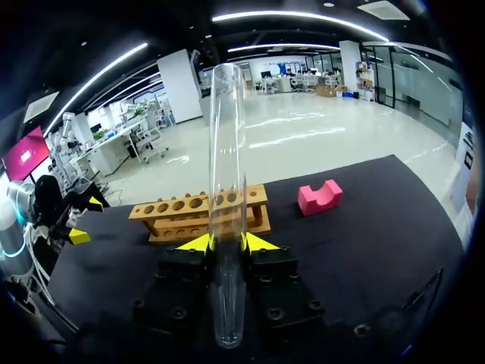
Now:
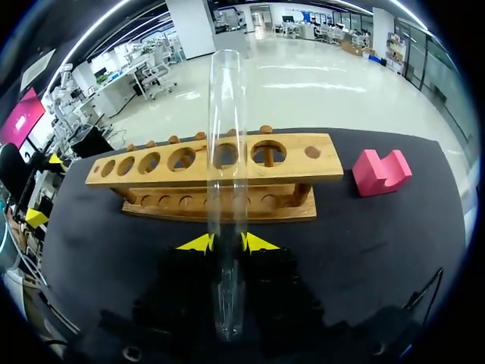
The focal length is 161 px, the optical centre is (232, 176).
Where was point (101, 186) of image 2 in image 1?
[144, 219]
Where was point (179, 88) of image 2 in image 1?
[171, 153]
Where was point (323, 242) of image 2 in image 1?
[279, 244]
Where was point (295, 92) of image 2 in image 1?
[276, 148]
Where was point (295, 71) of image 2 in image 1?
[276, 127]
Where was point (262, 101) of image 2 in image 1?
[247, 162]
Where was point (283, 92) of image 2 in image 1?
[266, 149]
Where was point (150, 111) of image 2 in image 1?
[144, 173]
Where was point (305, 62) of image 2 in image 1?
[284, 116]
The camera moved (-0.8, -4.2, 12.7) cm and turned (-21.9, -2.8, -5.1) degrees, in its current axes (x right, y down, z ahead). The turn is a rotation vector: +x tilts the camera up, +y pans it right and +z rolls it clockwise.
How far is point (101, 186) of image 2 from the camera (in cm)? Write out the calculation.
Match in image 1: (144, 219)
Lens distortion: too large to triangulate
Depth: about 11.9 cm
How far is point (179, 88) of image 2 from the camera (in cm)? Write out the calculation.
Match in image 1: (171, 153)
Lens distortion: too large to triangulate
Depth: about 247.5 cm
